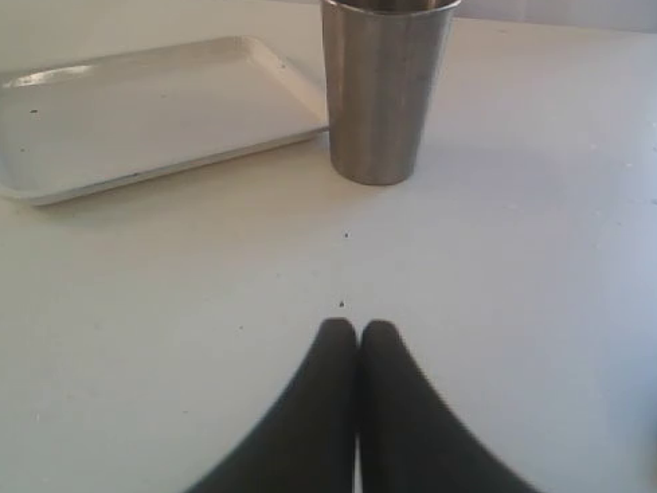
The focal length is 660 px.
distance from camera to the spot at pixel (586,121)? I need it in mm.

~533mm

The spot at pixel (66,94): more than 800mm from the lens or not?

Nope

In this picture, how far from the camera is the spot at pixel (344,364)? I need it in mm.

~98mm

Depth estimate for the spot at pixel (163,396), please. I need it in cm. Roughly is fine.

~32cm

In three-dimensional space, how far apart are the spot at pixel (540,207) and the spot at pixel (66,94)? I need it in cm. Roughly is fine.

~38cm

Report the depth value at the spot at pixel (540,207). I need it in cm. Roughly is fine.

~44cm

